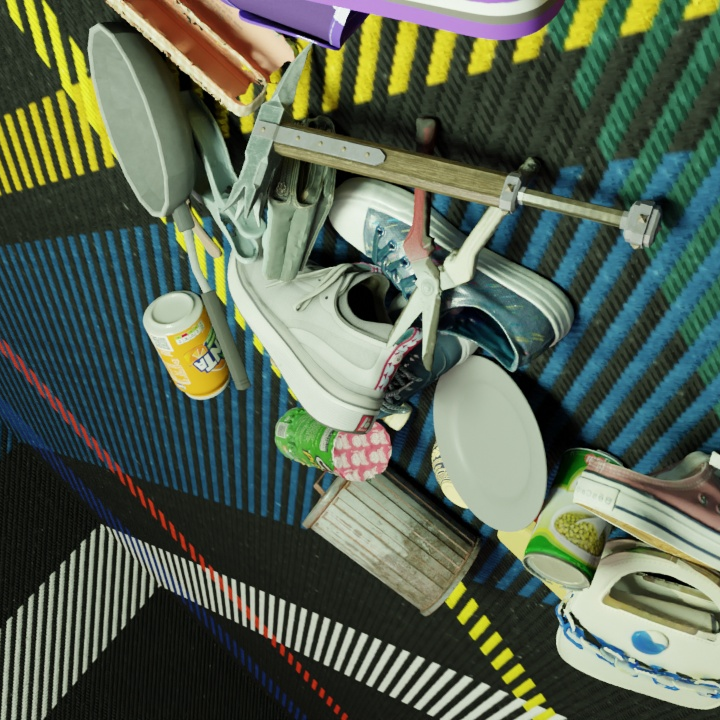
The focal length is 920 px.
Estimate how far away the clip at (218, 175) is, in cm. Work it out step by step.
Opposite edges: (182, 93), (258, 256)
Real size across the line of sight ≈ 16.5 cm
Size in pixels = sqrt((258 - 182)^2 + (256 - 93)^2) = 180 px
Distance = focal length * real size / size in pixels = 920 * 16.5 / 180 = 84.3 cm
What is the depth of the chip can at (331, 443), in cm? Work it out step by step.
Opposite edges: (274, 434), (390, 456)
Real size across the line of sight ≈ 14.3 cm
Size in pixels = sqrt((390 - 274)^2 + (456 - 434)^2) = 118 px
Distance = focal length * real size / size in pixels = 920 * 14.3 / 118 = 111.5 cm
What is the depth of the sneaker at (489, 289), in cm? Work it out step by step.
Opposite edges: (338, 186), (558, 344)
Real size across the line of sight ≈ 22.7 cm
Size in pixels = sqrt((558 - 338)^2 + (344 - 186)^2) = 271 px
Distance = focal length * real size / size in pixels = 920 * 22.7 / 271 = 77.1 cm
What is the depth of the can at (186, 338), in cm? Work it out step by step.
Opposite edges: (164, 294), (210, 398)
Real size across the line of sight ≈ 14.9 cm
Size in pixels = sqrt((210 - 164)^2 + (398 - 294)^2) = 114 px
Distance = focal length * real size / size in pixels = 920 * 14.9 / 114 = 120.2 cm
